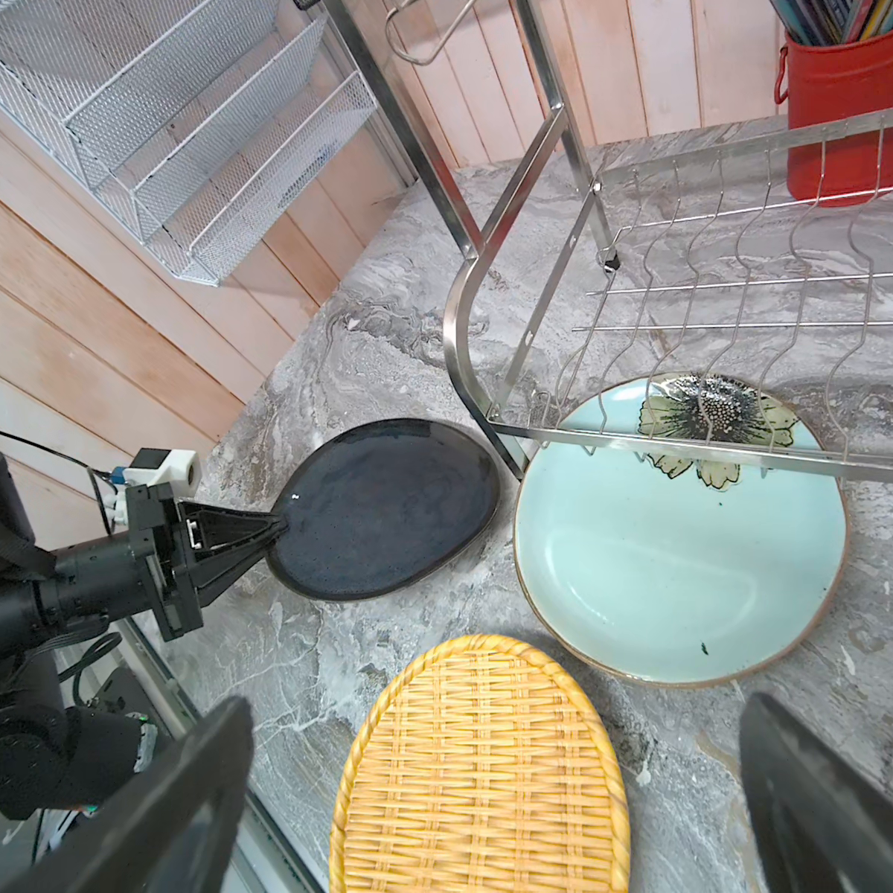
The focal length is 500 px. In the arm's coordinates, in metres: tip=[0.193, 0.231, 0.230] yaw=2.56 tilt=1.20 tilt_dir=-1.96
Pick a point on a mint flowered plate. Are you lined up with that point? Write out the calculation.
Mint flowered plate: pixel (679, 559)
Where the gripper would land, going straight down: (688, 815)
Gap right in the image: about 0.026 m
Gap up in the image: about 0.117 m
Image right, in the arm's axes = (cos(yaw), sin(yaw)) = (cos(2.56), sin(2.56)) = (-0.836, 0.549)
Image up, in the arm's axes = (-sin(yaw), cos(yaw)) = (-0.549, -0.836)
Move = gap right * image right + gap up * image up = 0.026 * (-0.836, 0.549) + 0.117 * (-0.549, -0.836) = (-0.086, -0.084) m
Goal = tip + move = (0.193, 0.231) + (-0.086, -0.084) = (0.107, 0.147) m
Length of the move = sqrt((-0.086)^2 + (-0.084)^2) = 0.120 m
Lined up (within 0.02 m)? 0.120 >= 0.02, so no
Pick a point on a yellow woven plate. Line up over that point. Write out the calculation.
Yellow woven plate: pixel (481, 798)
Where the gripper would land, going straight down: (688, 815)
Gap right in the image: about -0.112 m
Gap up in the image: about 0.012 m
Image right, in the arm's axes = (cos(yaw), sin(yaw)) = (cos(2.56), sin(2.56)) = (-0.836, 0.549)
Image up, in the arm's axes = (-sin(yaw), cos(yaw)) = (-0.549, -0.836)
Move = gap right * image right + gap up * image up = -0.112 * (-0.836, 0.549) + 0.012 * (-0.549, -0.836) = (0.087, -0.072) m
Goal = tip + move = (0.193, 0.231) + (0.087, -0.072) = (0.280, 0.159) m
Length of the move = sqrt(0.087^2 + (-0.072)^2) = 0.113 m
Lined up before moving (within 0.02 m)? 0.113 >= 0.02, so no
